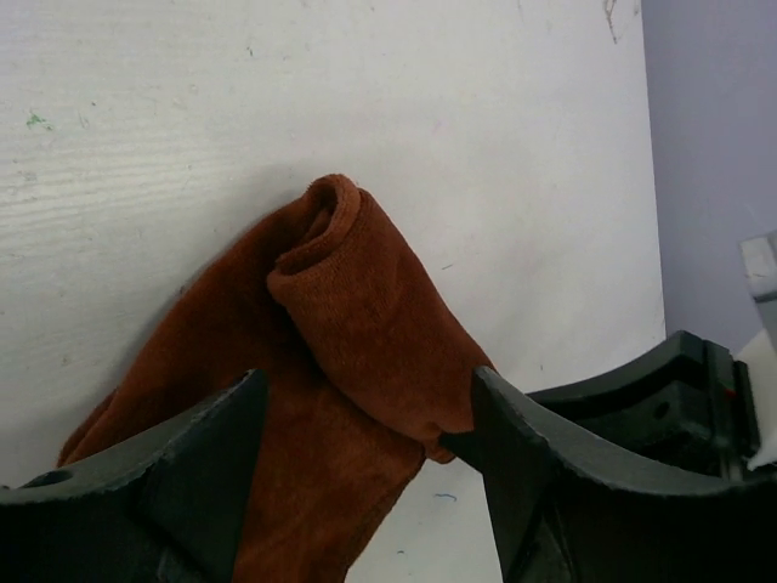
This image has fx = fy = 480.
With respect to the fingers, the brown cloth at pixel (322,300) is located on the left.
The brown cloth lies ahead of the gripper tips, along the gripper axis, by 3.5 cm.
